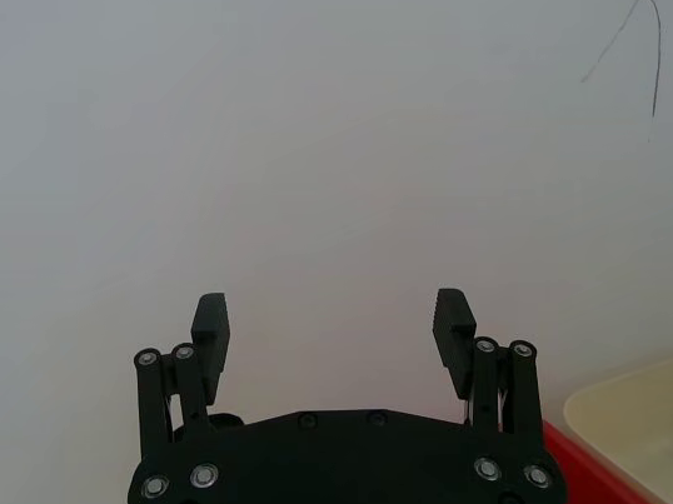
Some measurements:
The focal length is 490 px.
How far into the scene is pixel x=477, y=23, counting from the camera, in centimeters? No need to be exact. 37 cm
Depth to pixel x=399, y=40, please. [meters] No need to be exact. 0.36 m
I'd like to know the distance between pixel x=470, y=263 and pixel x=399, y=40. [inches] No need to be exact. 7 in
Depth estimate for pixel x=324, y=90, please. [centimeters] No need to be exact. 36 cm
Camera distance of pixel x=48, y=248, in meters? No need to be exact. 0.34 m
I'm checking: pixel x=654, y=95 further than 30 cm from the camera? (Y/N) Y
